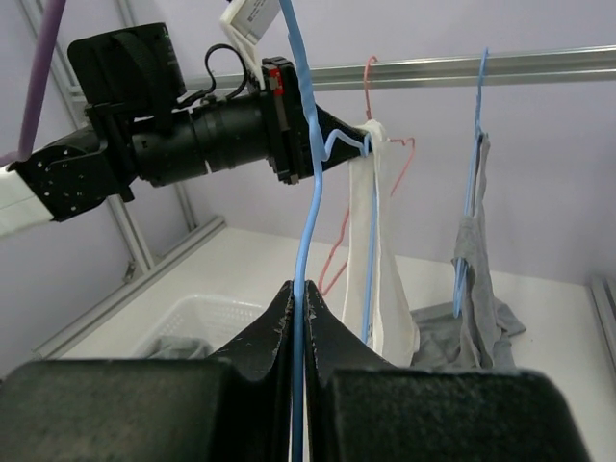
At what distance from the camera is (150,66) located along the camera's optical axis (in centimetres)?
27.2

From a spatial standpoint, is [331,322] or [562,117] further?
[562,117]

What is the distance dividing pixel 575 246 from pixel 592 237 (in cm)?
3.6

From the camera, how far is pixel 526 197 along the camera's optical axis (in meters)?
0.768

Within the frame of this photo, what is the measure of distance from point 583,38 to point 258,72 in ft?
1.995

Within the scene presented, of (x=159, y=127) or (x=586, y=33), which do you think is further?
(x=586, y=33)

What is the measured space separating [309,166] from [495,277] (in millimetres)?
698

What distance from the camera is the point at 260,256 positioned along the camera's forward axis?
1.054 m

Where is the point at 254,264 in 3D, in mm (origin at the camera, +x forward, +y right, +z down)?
(1024, -145, 81)

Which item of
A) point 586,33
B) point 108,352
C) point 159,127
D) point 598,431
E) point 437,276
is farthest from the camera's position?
point 437,276

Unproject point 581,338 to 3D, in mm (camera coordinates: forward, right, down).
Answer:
(689, 506, 192)

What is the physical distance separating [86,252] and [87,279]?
7.2 centimetres

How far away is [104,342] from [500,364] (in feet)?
2.650

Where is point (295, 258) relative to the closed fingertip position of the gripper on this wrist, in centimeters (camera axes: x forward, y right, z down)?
(87.6, -3.1, 4.5)

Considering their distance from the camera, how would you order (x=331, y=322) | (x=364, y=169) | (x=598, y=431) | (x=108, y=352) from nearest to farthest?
1. (x=331, y=322)
2. (x=364, y=169)
3. (x=598, y=431)
4. (x=108, y=352)

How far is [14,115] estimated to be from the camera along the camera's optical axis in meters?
0.764

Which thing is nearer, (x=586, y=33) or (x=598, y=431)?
(x=598, y=431)

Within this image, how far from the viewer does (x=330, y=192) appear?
971 millimetres

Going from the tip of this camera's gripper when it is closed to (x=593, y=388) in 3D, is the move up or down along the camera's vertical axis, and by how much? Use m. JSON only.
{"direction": "down", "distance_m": 0.229}

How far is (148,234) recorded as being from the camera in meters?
1.120

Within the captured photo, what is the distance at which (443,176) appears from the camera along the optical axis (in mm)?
824

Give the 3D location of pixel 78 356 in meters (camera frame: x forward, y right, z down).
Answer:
(0.797, -0.490, 0.261)

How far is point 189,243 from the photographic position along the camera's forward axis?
1118 mm

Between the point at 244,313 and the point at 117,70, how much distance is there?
533mm

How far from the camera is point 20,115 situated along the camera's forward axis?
77.1 centimetres

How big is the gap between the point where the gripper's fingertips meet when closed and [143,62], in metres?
0.219

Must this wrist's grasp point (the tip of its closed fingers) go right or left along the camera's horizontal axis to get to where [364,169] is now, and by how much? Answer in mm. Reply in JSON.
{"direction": "right", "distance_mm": 59}
